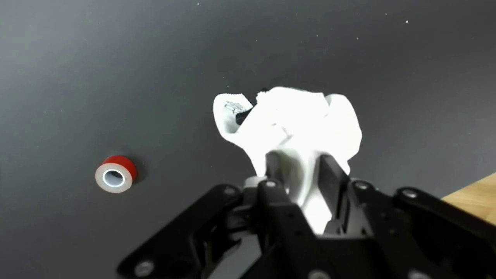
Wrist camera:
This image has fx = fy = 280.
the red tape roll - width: 53 millimeters.
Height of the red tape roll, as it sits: 25 millimeters.
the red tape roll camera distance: 434 millimeters.
